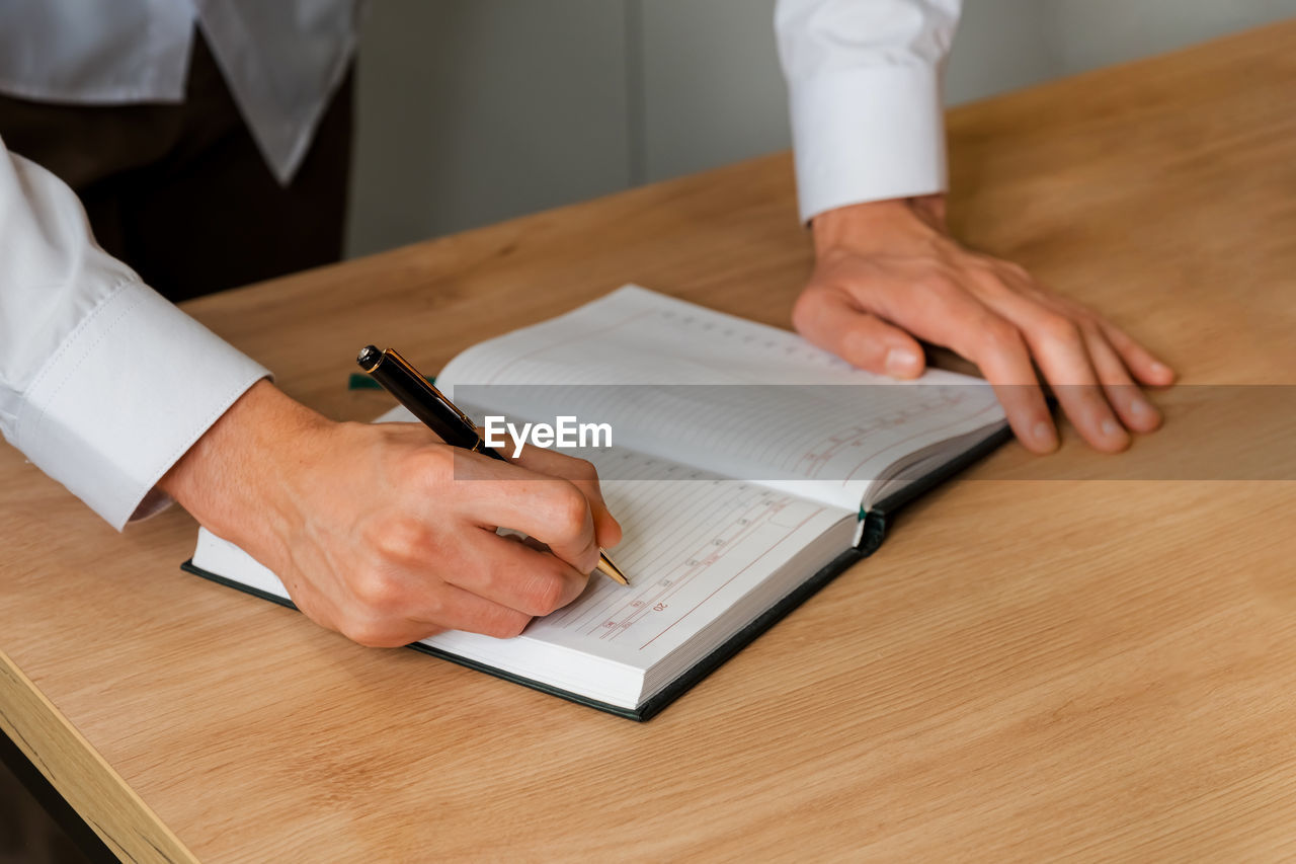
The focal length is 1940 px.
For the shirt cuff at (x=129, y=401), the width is 0.06 m.
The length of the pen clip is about 0.04 m.
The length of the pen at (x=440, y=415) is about 0.12 m.
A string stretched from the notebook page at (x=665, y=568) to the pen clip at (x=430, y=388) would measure 0.11 m.
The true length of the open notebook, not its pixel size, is 0.32 m.
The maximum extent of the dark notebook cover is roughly 0.30 m.
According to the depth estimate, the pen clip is 0.68 m from the camera.
